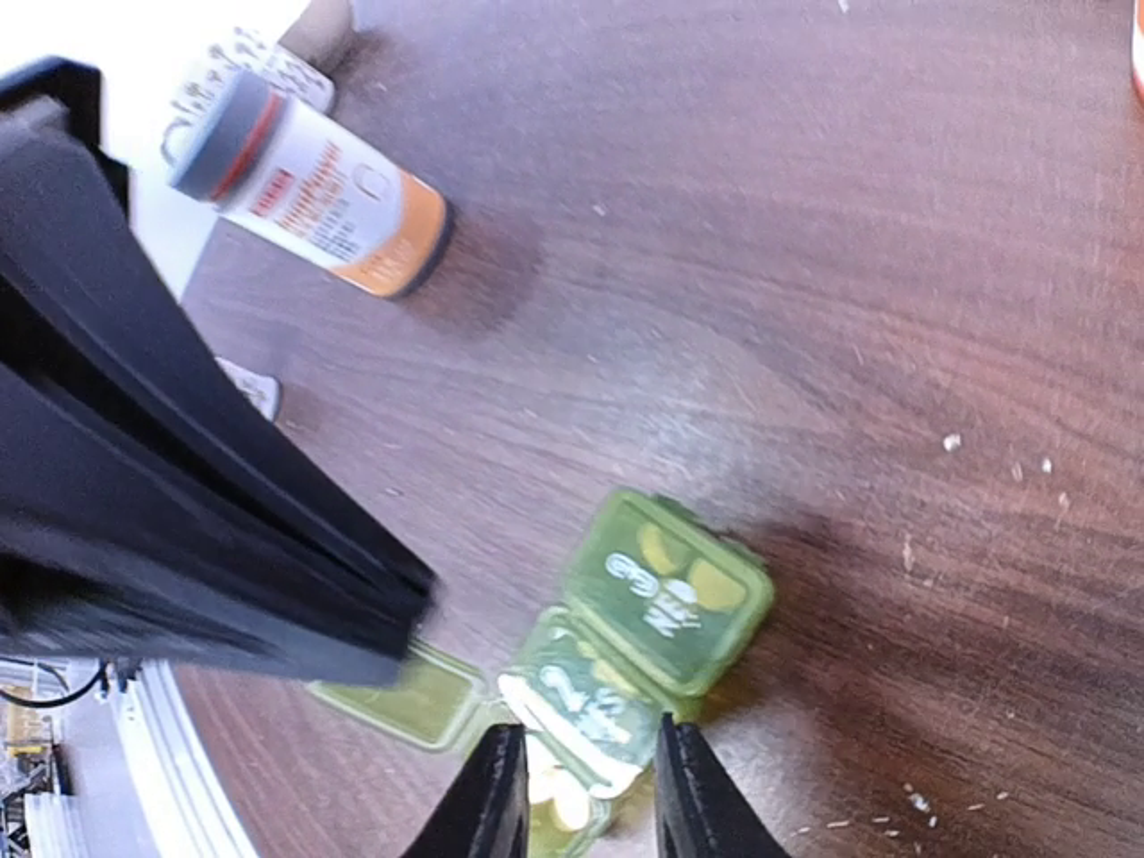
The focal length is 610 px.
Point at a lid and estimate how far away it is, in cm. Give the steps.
Pixel: (676, 597)
Edges: (622, 654), (703, 532)
Apparent span = sqrt((703 - 622)^2 + (654 - 532)^2) = 146 px
True span ≈ 2.9 cm
Distance from the camera = focal length * true span / apparent span = 610 * 2.9 / 146 = 12.1 cm
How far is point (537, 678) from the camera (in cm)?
12.5
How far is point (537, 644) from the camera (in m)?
0.13
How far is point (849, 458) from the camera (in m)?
0.12
